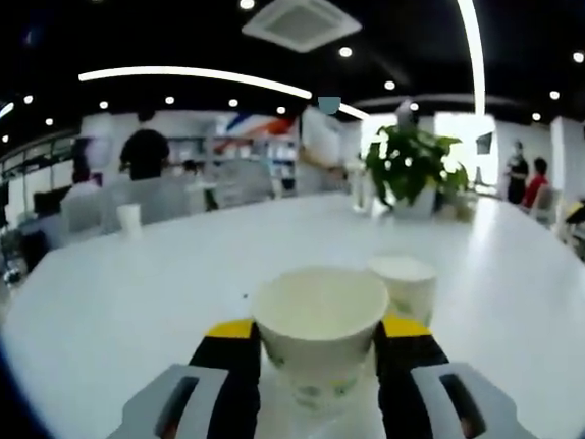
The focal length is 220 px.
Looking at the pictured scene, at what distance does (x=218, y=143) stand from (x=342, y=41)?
355.4cm

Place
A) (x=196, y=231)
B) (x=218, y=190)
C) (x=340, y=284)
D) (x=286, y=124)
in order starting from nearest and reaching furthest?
1. (x=340, y=284)
2. (x=196, y=231)
3. (x=218, y=190)
4. (x=286, y=124)

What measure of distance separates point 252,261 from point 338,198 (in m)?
0.811

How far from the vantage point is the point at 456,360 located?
0.117m

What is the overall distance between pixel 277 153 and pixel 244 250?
18.914 feet

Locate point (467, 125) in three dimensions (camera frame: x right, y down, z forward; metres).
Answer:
(4.098, -2.324, 3.577)

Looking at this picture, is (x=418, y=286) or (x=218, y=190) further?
(x=218, y=190)

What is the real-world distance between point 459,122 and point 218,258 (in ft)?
19.193

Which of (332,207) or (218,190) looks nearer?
(332,207)

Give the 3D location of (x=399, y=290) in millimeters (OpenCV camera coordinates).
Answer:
(64, 43, 115)

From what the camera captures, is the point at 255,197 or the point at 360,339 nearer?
the point at 360,339

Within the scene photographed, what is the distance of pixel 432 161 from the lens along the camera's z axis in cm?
48.6

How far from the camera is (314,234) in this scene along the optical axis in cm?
49.5

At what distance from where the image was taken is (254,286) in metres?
0.280

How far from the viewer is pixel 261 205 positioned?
36.35 inches

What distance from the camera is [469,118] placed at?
3.488 metres

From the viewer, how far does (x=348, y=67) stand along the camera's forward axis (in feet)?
10.514

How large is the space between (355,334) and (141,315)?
254 millimetres

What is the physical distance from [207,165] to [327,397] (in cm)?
513.3

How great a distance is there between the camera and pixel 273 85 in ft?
11.529

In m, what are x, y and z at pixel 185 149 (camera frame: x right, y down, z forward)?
(-2.393, -1.560, 4.249)

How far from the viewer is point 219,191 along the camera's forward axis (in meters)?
2.548

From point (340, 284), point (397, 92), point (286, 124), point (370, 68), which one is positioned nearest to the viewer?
point (340, 284)
